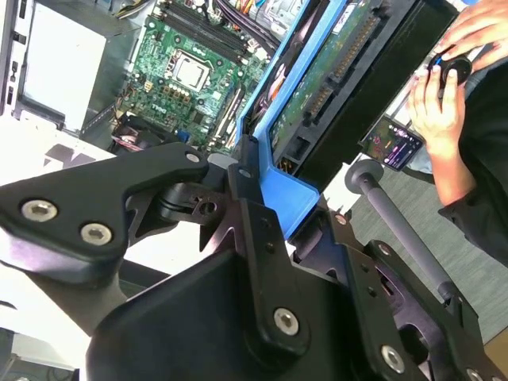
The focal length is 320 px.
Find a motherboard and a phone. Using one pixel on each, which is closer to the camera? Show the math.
Motherboard: at (198, 69), depth ≈ 52.3 cm
Phone: at (389, 143), depth ≈ 61.1 cm
Comparison: 52.3 < 61.1
Answer: motherboard
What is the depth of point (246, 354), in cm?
6.2
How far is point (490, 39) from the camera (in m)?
0.471
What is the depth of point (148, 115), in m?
0.565
